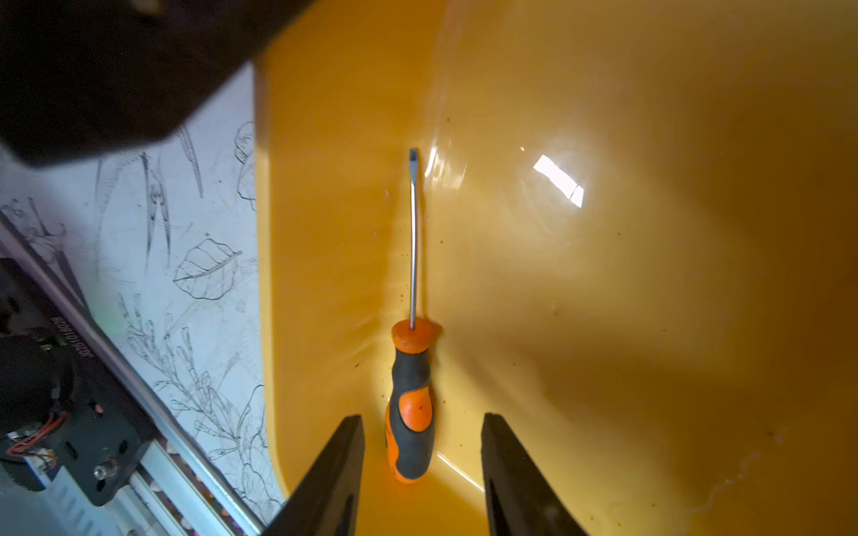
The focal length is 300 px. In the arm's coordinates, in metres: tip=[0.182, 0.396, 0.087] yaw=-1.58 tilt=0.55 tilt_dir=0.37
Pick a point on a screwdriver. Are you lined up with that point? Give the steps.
Screwdriver: at (409, 419)
Going straight down, the gripper lands at: (448, 378)
Gap right in the picture ≈ -0.018 m
Gap up in the picture ≈ -0.016 m
Picture right, in the arm's axes = (cos(yaw), sin(yaw)) = (cos(-1.58), sin(-1.58)) = (-0.009, -1.000)
Picture up, in the arm's axes = (-sin(yaw), cos(yaw)) = (1.000, -0.009)
Move = gap right * picture right + gap up * picture up = -0.018 * (-0.009, -1.000) + (-0.016) * (1.000, -0.009) = (-0.016, 0.018) m
New position = tip + move = (0.182, 0.396) + (-0.016, 0.018) = (0.166, 0.414) m
Distance to move = sqrt((-0.016)^2 + 0.018^2) = 0.024 m
Lined up (within 0.02 m)? 0.024 >= 0.02, so no
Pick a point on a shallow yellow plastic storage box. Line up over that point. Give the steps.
Shallow yellow plastic storage box: at (641, 298)
Going straight down, the gripper lands at: (448, 378)
Gap right in the picture ≈ 0.072 m
Gap up in the picture ≈ 0.040 m
Picture right, in the arm's axes = (cos(yaw), sin(yaw)) = (cos(-1.58), sin(-1.58)) = (-0.009, -1.000)
Picture up, in the arm's axes = (-sin(yaw), cos(yaw)) = (1.000, -0.009)
Move = gap right * picture right + gap up * picture up = 0.072 * (-0.009, -1.000) + 0.040 * (1.000, -0.009) = (0.039, -0.072) m
New position = tip + move = (0.182, 0.396) + (0.039, -0.072) = (0.221, 0.324) m
Distance to move = sqrt(0.039^2 + (-0.072)^2) = 0.082 m
Lined up already (within 0.02 m)? 0.082 >= 0.02, so no
